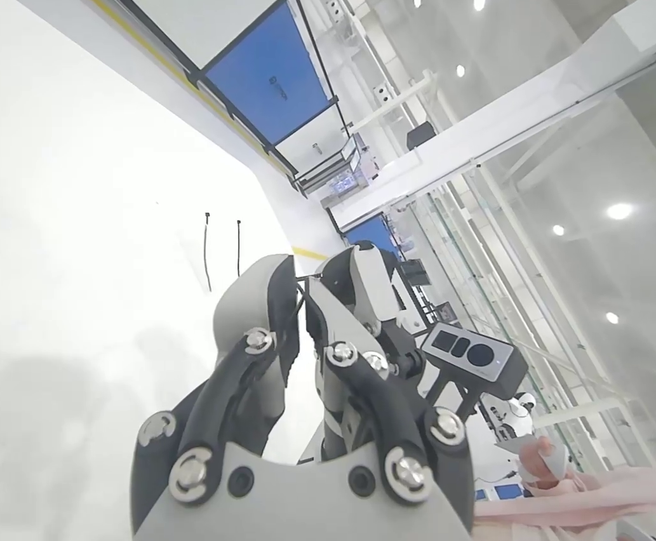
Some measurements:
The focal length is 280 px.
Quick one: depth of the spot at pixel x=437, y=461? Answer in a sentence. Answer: Along the camera's viewing axis, the spot at pixel x=437, y=461 is 68 millimetres out.
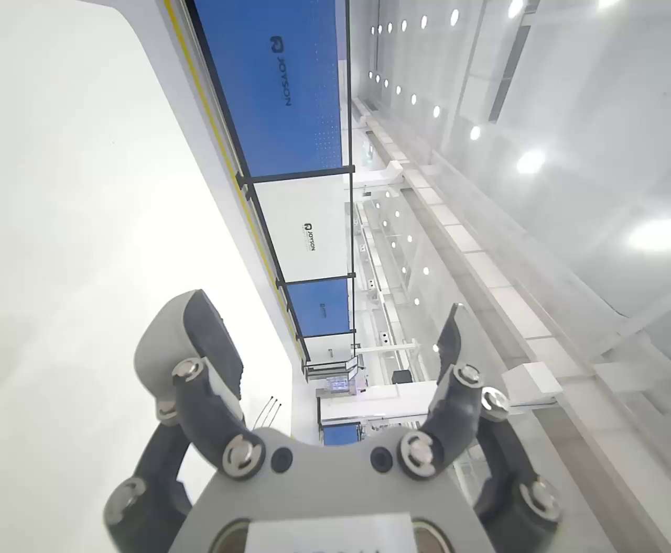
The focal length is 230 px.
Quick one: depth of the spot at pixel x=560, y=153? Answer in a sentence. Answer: Along the camera's viewing axis, the spot at pixel x=560, y=153 is 2600 millimetres out.
